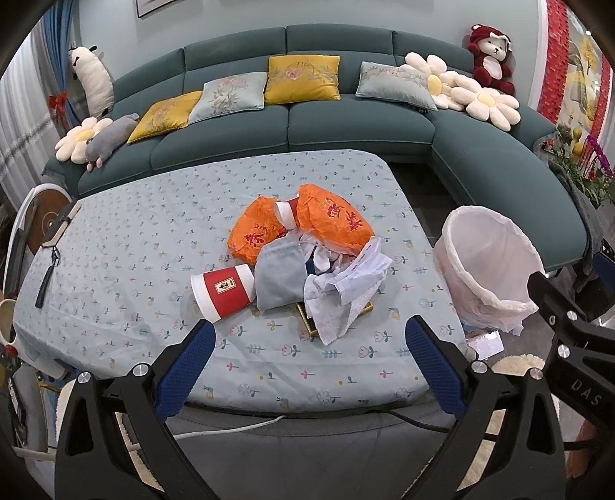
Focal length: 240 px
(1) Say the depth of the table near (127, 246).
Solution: 0.414 meters.
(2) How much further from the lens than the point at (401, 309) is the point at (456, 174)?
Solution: 0.454 meters.
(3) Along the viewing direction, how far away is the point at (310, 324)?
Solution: 0.292 meters.
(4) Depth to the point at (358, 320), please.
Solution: 0.300 meters.
